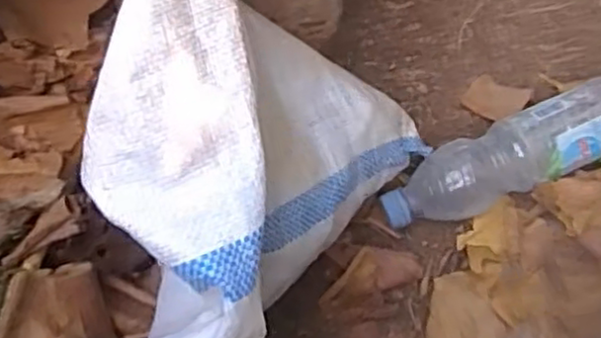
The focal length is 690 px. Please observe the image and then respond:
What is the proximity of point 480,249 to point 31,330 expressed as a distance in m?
0.34

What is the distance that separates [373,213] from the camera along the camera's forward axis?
58.8cm

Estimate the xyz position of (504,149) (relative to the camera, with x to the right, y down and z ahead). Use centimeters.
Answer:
(17.1, -1.6, 56.3)

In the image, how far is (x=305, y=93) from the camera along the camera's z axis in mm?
515

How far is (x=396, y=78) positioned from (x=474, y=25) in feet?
0.33

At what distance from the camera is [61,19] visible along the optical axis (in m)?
0.44

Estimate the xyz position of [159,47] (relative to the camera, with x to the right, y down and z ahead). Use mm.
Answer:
(-63, -56, 328)

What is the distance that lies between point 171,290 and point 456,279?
253 mm

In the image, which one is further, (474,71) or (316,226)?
(474,71)

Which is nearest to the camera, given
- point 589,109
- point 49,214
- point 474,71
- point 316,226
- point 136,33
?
point 136,33

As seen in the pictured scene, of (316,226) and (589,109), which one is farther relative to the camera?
(589,109)

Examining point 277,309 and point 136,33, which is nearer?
point 136,33

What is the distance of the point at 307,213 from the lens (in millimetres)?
483

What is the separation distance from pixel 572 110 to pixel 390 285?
0.687 ft

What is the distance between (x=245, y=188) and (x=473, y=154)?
0.28m

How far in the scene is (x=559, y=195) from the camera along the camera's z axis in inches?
21.83

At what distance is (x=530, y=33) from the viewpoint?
675 millimetres

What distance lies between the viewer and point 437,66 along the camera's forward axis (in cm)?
67.4

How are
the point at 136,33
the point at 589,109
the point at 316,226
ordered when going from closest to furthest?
1. the point at 136,33
2. the point at 316,226
3. the point at 589,109

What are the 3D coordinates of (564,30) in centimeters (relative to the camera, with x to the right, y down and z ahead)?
(27.1, -14.2, 67.4)

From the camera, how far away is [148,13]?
0.32m

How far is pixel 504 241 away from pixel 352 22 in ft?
0.92

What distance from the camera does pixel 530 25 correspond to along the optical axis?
2.228ft
